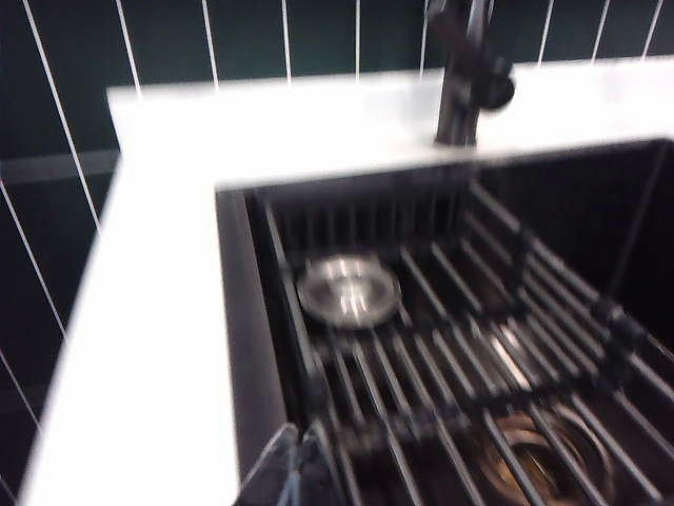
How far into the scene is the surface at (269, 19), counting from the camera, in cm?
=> Close to 48.8 centimeters.
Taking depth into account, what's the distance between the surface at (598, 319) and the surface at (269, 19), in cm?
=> roughly 41.1 centimeters
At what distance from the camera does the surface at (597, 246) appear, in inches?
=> The camera is 22.2 inches from the surface at (597, 246).
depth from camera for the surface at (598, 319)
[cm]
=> It's 30.6 centimeters away.
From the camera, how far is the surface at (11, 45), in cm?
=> Approximately 44.1 centimeters.
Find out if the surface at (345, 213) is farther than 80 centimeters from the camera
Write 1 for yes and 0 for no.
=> 0
